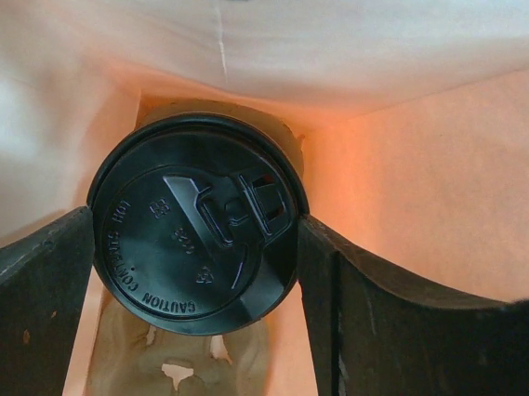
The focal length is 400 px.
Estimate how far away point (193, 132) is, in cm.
14.1
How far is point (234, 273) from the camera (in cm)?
14.2
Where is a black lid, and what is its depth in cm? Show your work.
Location: (198, 201)
Endpoints: (198, 114), (198, 334)
Span in the image = 334 - 114 = 220 px
Actual span: about 8.0 cm
Distance = focal length * actual span / span in the image = 400 * 8.0 / 220 = 14.5 cm
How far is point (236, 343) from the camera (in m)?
0.222
